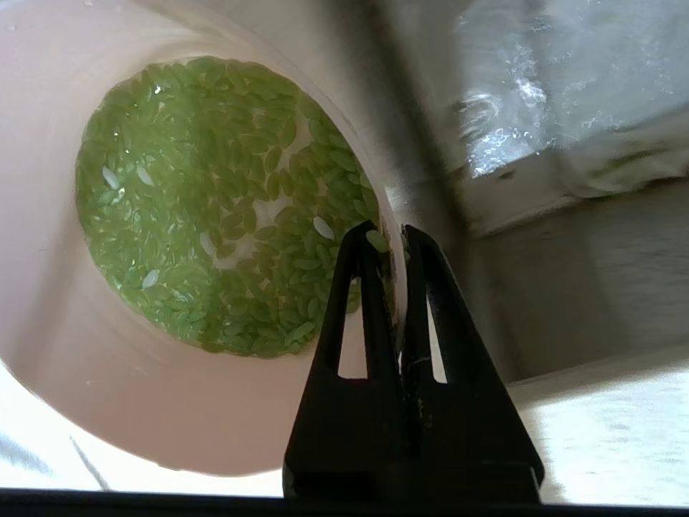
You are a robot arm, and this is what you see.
Give the depth of the point at (601, 113) relative to the camera. Use millimeters. Answer: About 351 mm.
What's the camera's distance to the point at (469, 66), in millimeters? Answer: About 358 mm.
camera to the point at (667, 391) distance pls
Use millimeters. Answer: About 223 mm.
Need depth of the point at (647, 150) from the camera. Use millimeters. Answer: About 355 mm.
Give me the direct distance from the point at (647, 150) to the point at (469, 66). Use millimeters. Answer: About 153 mm.
